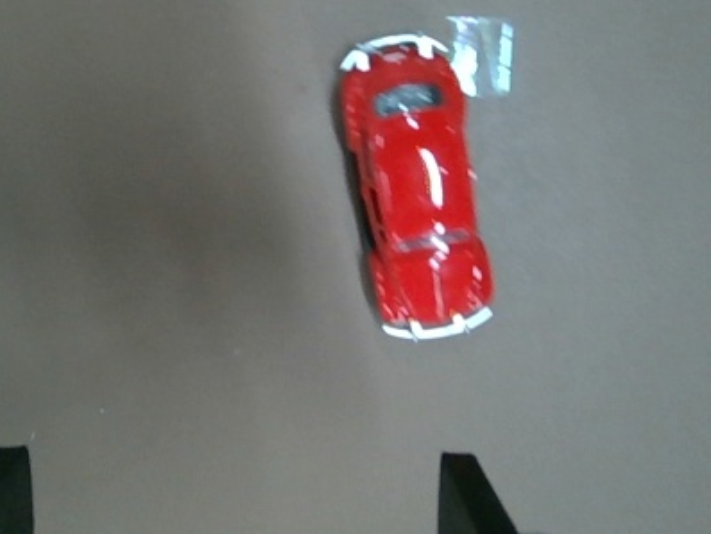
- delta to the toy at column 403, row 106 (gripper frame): 0.06 metres to the right, 0.09 metres up and 0.10 metres forward.
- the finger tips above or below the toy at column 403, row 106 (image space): Below.
